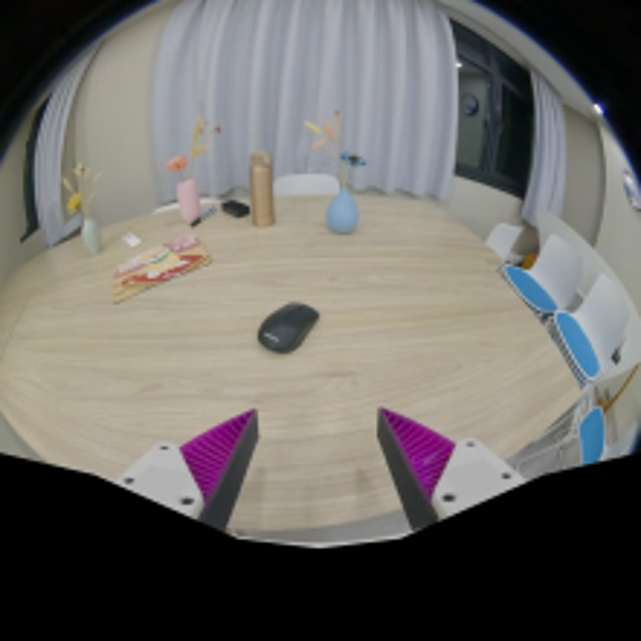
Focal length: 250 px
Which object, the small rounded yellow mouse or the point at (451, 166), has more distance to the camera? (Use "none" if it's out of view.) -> none
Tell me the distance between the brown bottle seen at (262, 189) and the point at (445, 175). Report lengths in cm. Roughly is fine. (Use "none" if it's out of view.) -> 125
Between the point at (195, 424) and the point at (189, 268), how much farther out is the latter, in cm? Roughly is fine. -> 24
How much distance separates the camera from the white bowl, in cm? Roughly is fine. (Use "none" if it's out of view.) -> none
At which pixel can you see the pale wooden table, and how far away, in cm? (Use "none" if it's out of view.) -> (169, 372), 31 cm
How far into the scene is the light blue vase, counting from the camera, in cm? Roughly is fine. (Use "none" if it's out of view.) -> 59
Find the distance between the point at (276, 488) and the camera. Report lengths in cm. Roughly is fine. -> 22
